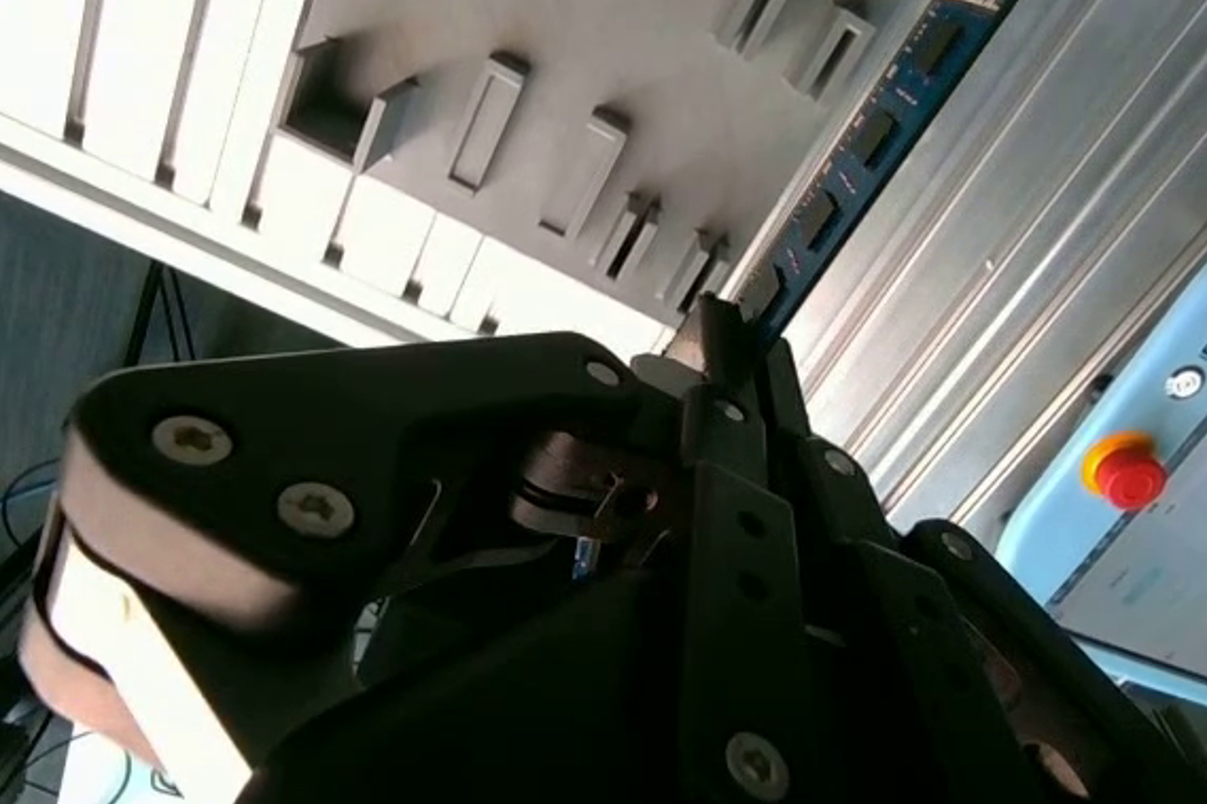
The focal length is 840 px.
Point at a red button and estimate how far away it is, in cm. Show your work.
Location: (1131, 478)
Edges: (1108, 455), (1153, 500)
Size in the image = sqrt((1153 - 1108)^2 + (500 - 455)^2) = 64 px
Real size: about 2.9 cm
Distance = focal length * real size / size in the image = 840 * 2.9 / 64 = 38.1 cm
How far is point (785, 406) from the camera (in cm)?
14.5
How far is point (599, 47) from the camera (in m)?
0.346
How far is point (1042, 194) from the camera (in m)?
0.382
